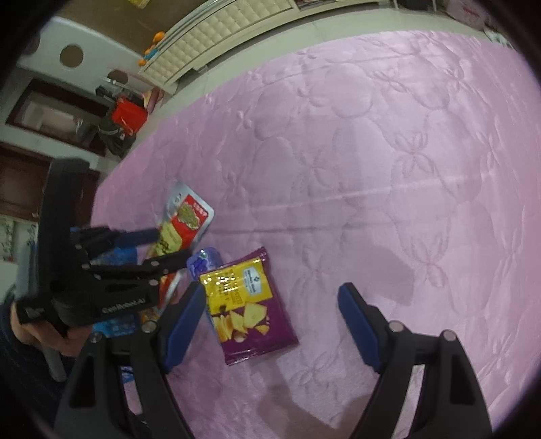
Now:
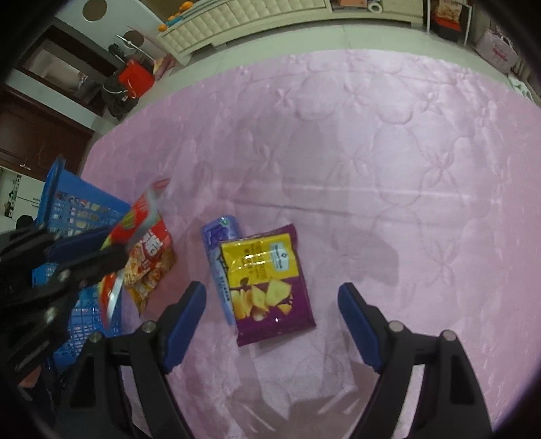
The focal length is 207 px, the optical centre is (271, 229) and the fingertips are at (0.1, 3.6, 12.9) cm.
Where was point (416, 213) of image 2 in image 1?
[390, 212]
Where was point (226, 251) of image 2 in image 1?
[205, 281]
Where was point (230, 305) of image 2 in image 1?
[214, 328]
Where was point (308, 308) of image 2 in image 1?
[286, 328]
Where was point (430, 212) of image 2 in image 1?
[407, 208]
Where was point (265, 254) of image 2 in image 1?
[239, 280]
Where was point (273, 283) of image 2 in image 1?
[249, 307]
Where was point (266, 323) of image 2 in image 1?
[247, 344]
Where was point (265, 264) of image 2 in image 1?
[239, 290]
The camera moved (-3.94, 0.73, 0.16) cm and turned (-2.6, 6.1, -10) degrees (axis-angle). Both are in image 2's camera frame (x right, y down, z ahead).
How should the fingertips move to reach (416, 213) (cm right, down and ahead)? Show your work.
Match in image 1: (390, 212)
Lens distortion: too large to triangulate
Depth by eye ≈ 12.0 cm
Right of the camera ≈ 10.2 cm
Down from the camera ≈ -1.1 cm
From the fingertips = (right, down, depth) - fingertips = (10.2, -1.1, 12.0) - (0.1, 3.6, 12.9) = (10.1, -4.7, -0.9) cm
Would closing now pinch that exact spot? no
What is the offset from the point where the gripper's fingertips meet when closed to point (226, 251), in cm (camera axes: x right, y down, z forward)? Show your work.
Match in image 1: (205, 281)
Lens distortion: too large to triangulate
Depth by eye ≈ 13.8 cm
Right of the camera = (x - centre x) × depth / focal length = (226 - 271) × 13.8 / 207 = -3.0 cm
Down from the camera = (y - centre y) × depth / focal length = (251 - 229) × 13.8 / 207 = 1.5 cm
From the fingertips = (right, down, depth) - fingertips = (-3.0, 1.5, 13.8) - (0.1, 3.6, 12.9) = (-3.1, -2.1, 0.9) cm
Would closing now pinch that exact spot? no
